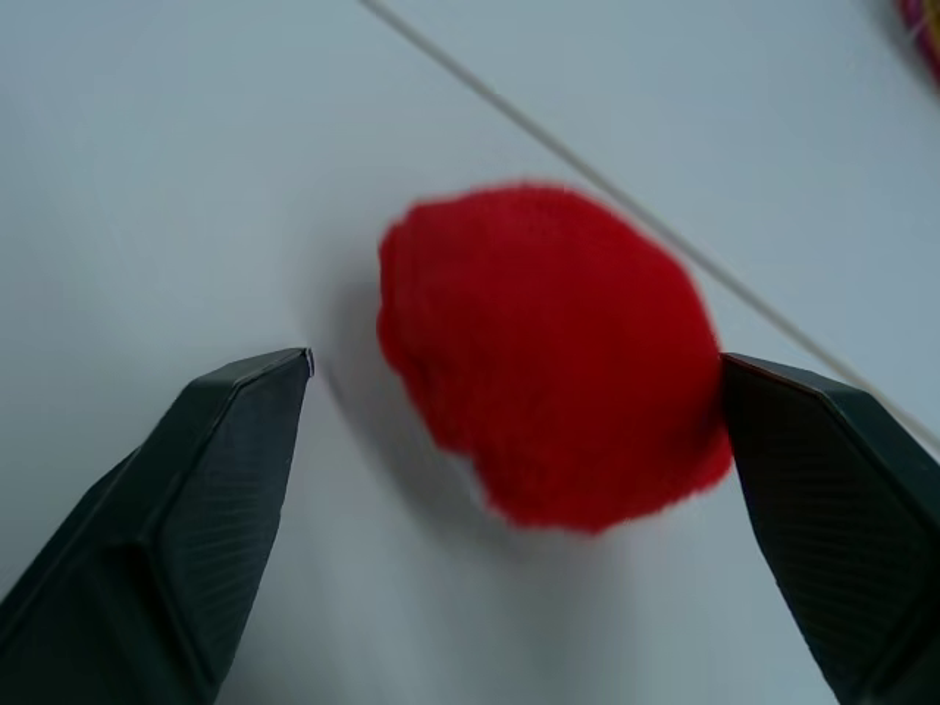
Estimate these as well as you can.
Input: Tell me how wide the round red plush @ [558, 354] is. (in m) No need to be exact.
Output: It measures about 0.05 metres.
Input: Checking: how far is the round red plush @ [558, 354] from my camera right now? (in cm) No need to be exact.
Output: I'd say 9 centimetres.
